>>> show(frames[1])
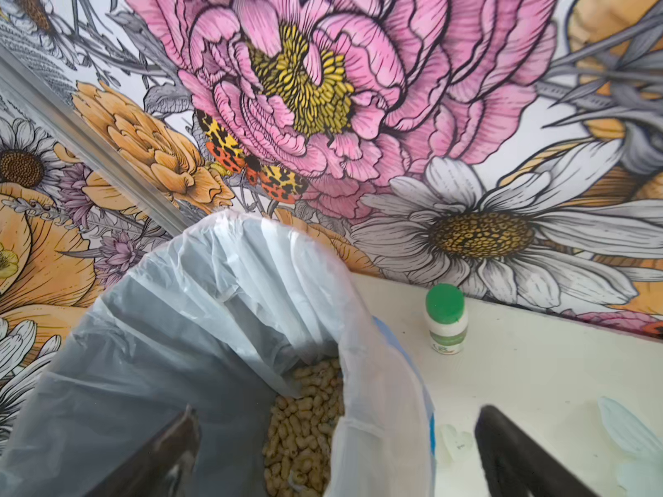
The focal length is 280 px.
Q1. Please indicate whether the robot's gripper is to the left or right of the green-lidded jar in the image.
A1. Left

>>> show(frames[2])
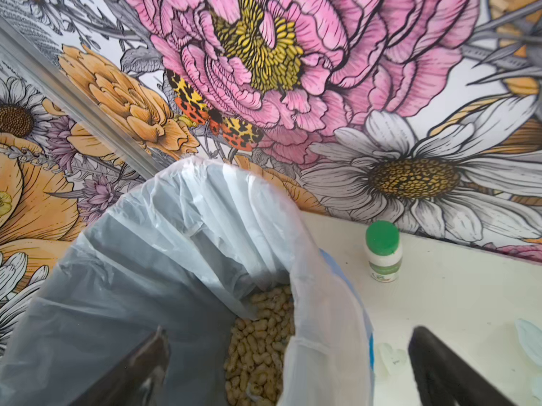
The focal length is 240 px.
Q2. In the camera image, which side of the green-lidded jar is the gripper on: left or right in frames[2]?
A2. Left

